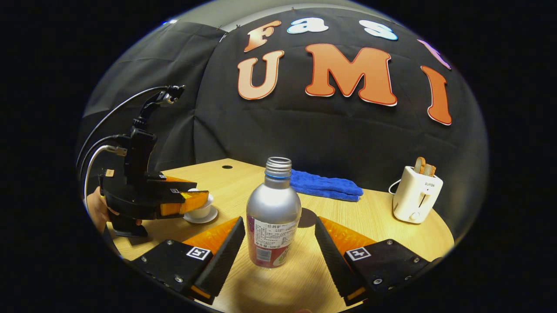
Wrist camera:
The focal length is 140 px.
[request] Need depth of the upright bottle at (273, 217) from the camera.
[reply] It's 11.6 centimetres away.
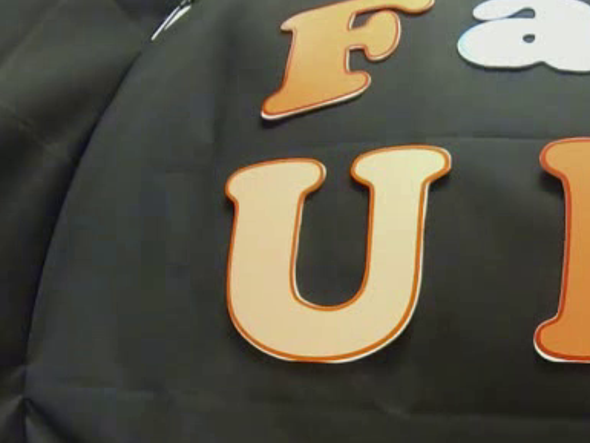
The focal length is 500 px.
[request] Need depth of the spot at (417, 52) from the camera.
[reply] It's 72.9 centimetres away.
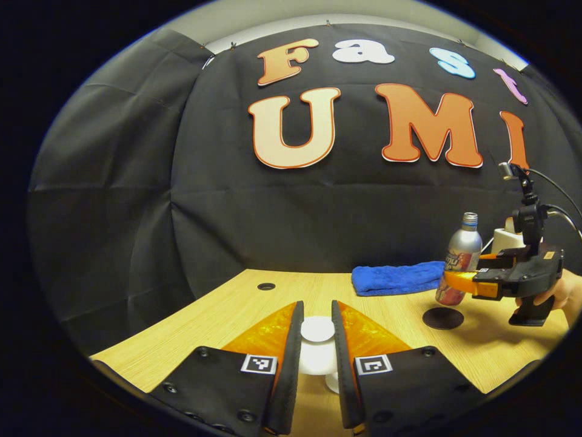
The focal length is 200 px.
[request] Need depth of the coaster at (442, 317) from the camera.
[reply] It's 24.8 centimetres away.
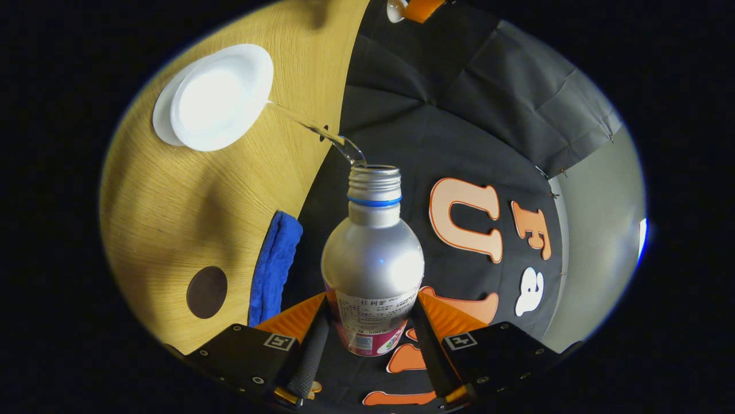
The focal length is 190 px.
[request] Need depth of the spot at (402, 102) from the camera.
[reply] It's 63.3 centimetres away.
